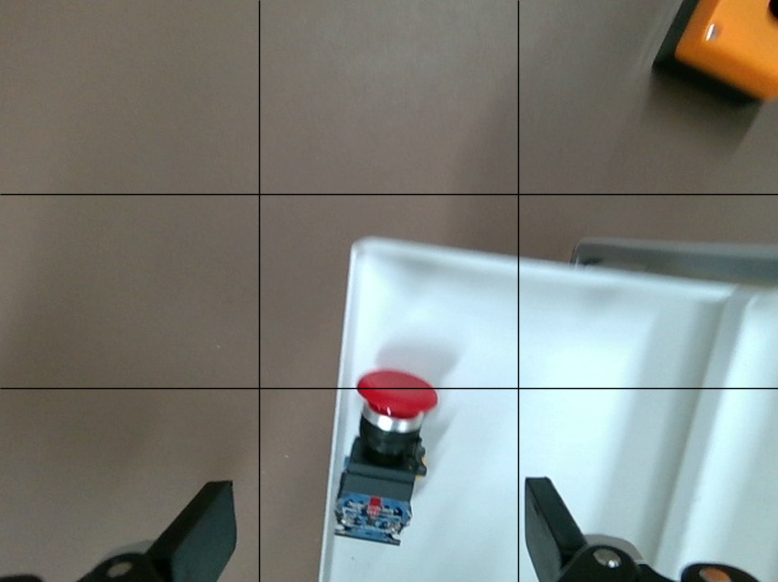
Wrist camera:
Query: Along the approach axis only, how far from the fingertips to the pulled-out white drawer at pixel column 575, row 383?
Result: 8.8 cm
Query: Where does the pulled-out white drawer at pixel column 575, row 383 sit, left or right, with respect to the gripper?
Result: Right
